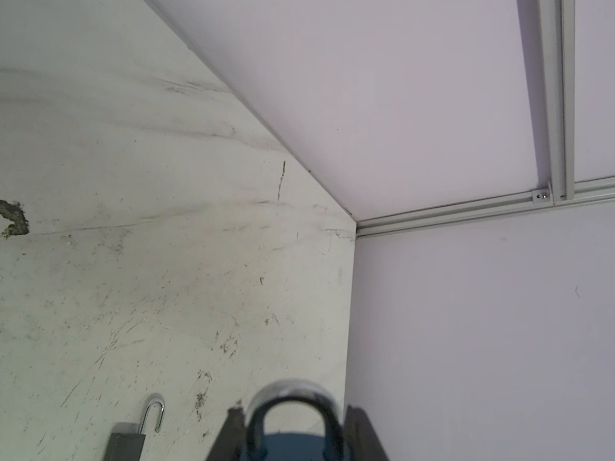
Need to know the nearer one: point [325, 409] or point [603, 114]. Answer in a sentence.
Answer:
From the camera's viewpoint, the closer of point [325, 409] and point [603, 114] is point [325, 409].
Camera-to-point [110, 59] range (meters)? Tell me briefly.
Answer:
The depth of point [110, 59] is 0.359 m.
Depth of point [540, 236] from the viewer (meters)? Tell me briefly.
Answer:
The picture puts point [540, 236] at a depth of 0.656 m.
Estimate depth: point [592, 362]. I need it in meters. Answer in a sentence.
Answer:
Relative to the camera, point [592, 362] sits at a depth of 0.559 m.
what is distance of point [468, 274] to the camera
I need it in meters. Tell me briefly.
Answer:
Point [468, 274] lies at roughly 0.701 m from the camera.
